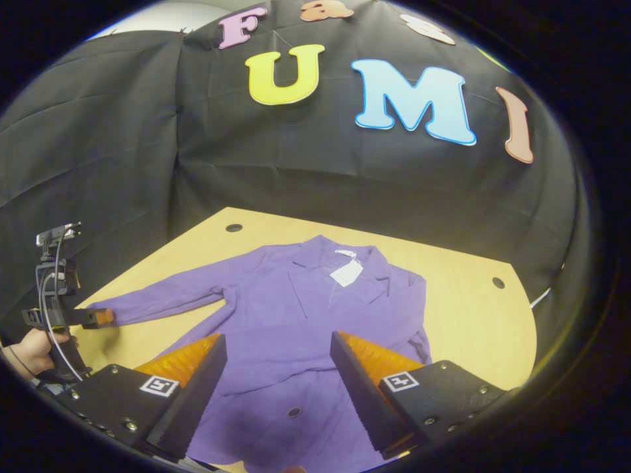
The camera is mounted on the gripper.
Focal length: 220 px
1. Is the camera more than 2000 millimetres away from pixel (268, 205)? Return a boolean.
false
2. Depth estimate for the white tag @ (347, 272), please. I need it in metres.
~0.43 metres
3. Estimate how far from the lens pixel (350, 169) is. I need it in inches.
~22 inches
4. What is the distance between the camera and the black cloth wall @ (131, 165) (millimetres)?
~571 millimetres
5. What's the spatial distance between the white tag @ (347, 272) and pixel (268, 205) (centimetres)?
~41 centimetres
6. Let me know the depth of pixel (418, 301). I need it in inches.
~13 inches
